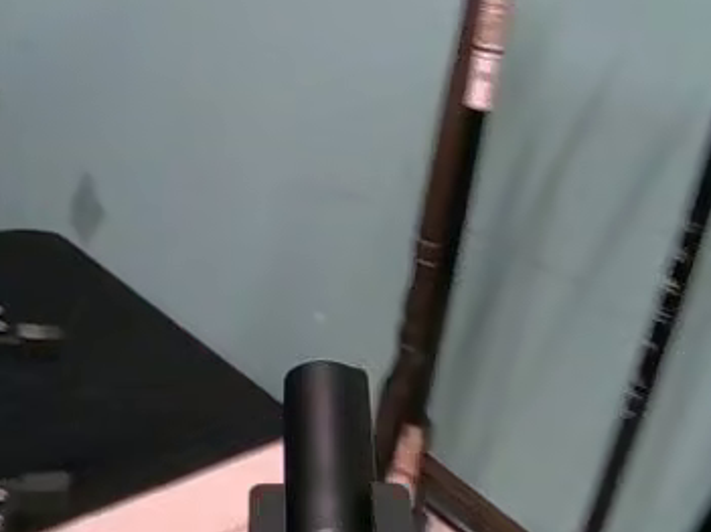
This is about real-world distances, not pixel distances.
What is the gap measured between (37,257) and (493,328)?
488 millimetres

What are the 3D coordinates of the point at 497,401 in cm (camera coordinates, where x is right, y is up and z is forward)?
(8.0, -7.7, 46.4)

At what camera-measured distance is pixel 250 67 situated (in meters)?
0.567

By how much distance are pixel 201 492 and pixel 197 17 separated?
351mm

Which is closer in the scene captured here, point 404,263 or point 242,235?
point 404,263

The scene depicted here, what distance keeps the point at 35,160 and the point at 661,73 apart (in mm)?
683

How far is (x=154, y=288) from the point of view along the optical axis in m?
0.718

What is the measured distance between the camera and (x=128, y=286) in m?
0.728

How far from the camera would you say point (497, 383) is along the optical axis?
46.2cm

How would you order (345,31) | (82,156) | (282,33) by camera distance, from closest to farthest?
1. (345,31)
2. (282,33)
3. (82,156)

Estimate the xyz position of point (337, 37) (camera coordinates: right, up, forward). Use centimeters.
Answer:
(-1.2, 14.5, 50.3)

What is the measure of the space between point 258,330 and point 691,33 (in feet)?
1.233

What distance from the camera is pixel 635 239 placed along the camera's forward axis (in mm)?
390

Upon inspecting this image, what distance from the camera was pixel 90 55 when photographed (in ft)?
2.373

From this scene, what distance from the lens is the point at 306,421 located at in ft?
0.550

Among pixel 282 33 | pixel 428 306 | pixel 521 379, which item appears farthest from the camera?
pixel 282 33

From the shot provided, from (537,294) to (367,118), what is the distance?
0.503 feet

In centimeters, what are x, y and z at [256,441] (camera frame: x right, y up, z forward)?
(-6.8, -11.9, 53.9)

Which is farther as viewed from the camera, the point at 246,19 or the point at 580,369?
the point at 246,19

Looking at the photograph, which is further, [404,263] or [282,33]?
[282,33]

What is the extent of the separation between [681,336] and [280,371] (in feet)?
1.011

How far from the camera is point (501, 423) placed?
0.465 meters

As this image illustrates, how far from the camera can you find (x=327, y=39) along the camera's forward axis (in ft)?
1.674
